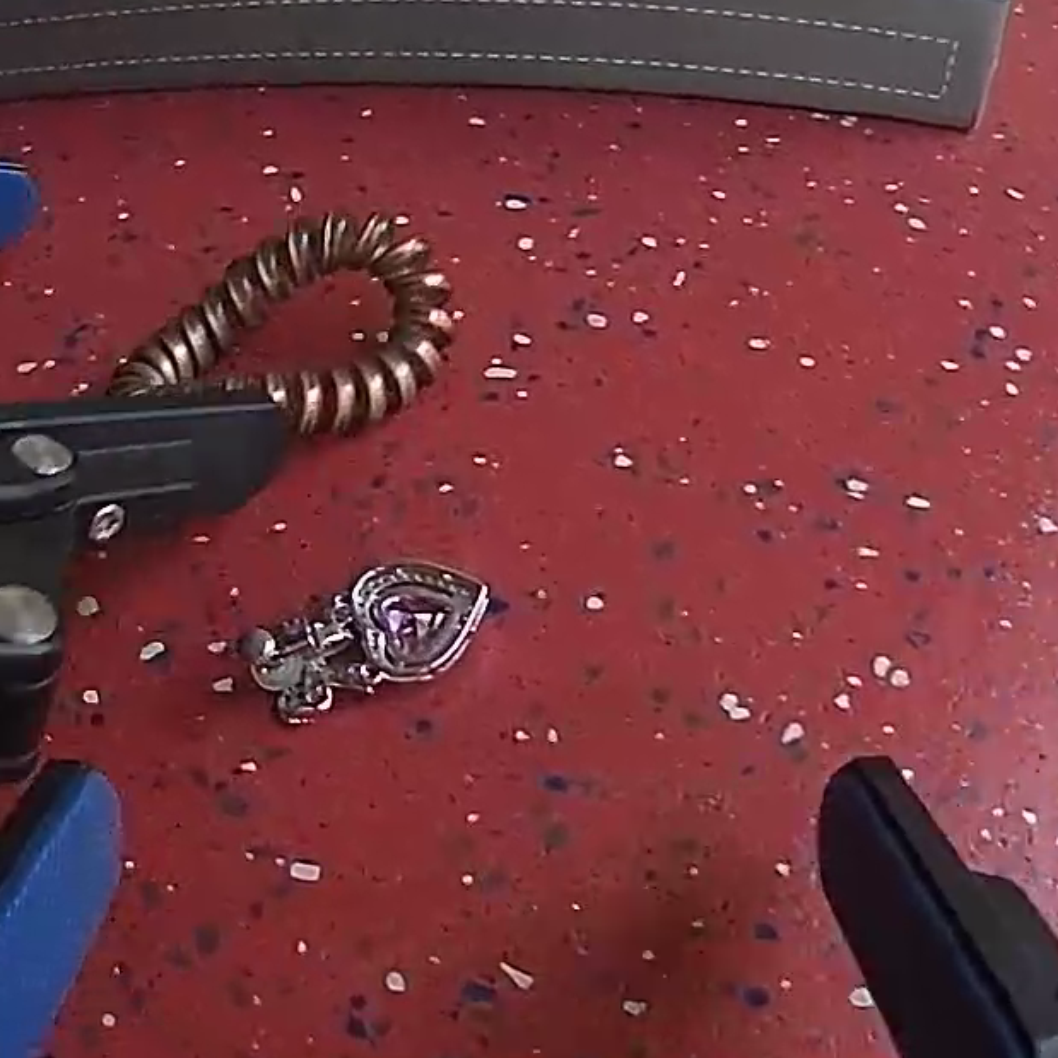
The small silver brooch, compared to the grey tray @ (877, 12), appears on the left side in the image.
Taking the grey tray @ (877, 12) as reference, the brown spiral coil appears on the left side in the photo.
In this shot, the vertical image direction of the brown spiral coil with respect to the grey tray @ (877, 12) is down.
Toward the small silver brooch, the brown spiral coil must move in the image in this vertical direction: down.
